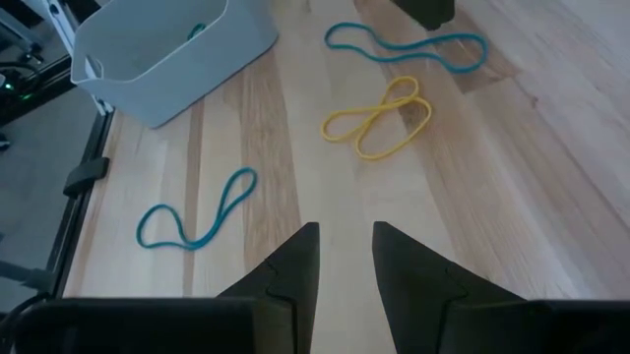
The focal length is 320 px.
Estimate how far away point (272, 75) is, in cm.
31.2
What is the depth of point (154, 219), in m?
0.278
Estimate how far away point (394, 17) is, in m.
0.285
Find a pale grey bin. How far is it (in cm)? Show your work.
Pixel: (160, 69)
Opposite edges: (72, 63), (247, 63)
Size in pixels = 247 - 72 = 175 px
True size ~ 17.6 cm
Depth = focal length * true size / size in pixels = 320 * 17.6 / 175 = 32.2 cm
